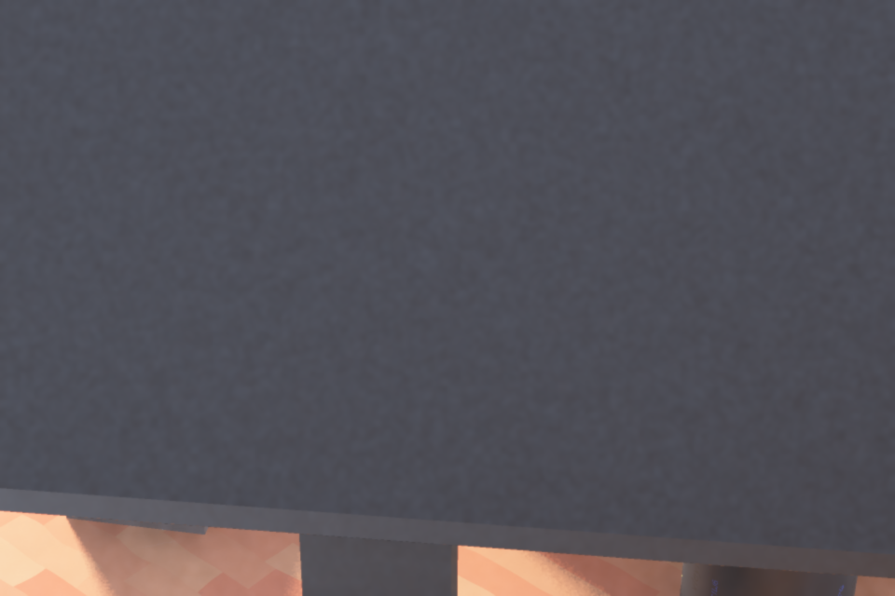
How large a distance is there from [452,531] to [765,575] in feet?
0.551

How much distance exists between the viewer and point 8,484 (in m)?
0.647

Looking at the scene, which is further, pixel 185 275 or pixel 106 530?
pixel 106 530

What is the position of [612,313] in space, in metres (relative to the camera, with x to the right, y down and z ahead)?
(0.052, 0.005, 0.580)

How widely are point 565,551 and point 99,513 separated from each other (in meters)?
0.165

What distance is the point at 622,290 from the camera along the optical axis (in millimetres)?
575

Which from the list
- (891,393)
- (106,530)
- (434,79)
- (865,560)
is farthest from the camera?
(106,530)

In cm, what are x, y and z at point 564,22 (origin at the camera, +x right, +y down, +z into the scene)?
(3.4, -7.9, 52.8)

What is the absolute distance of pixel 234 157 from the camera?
564 mm

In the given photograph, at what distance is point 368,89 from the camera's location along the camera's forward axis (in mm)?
546

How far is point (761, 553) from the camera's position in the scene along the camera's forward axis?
24.73 inches

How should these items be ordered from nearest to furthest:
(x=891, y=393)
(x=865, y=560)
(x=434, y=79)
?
(x=434, y=79) → (x=891, y=393) → (x=865, y=560)

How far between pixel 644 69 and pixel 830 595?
30.8 cm

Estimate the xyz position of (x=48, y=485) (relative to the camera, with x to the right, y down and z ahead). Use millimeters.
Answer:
(-140, 66, 645)

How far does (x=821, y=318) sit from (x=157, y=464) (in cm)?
23.2

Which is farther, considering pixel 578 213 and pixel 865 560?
pixel 865 560

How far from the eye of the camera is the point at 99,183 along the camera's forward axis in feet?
1.885

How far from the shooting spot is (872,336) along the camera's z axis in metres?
0.575

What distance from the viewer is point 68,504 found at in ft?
2.132

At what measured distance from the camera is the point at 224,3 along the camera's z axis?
53.6cm

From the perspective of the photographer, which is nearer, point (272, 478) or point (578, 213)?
point (578, 213)

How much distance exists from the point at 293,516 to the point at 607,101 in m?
0.196

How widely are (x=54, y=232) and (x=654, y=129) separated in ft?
0.636
